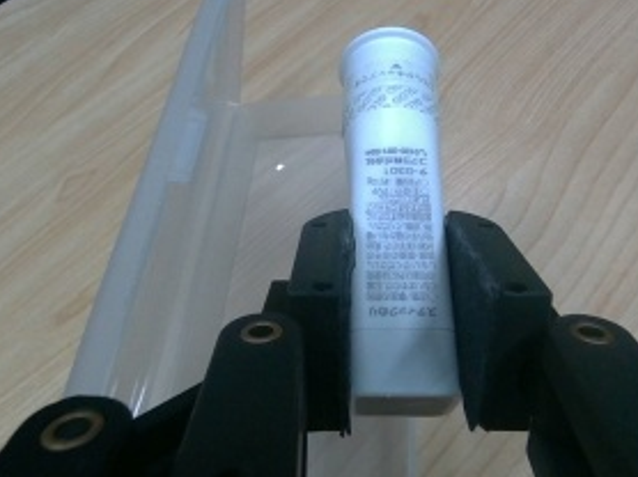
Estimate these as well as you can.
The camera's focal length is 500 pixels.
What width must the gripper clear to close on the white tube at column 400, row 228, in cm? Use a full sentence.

The estimated width of the white tube at column 400, row 228 is 1.8 cm.

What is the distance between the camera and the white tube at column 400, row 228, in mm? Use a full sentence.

The range from the camera to the white tube at column 400, row 228 is 99 mm.

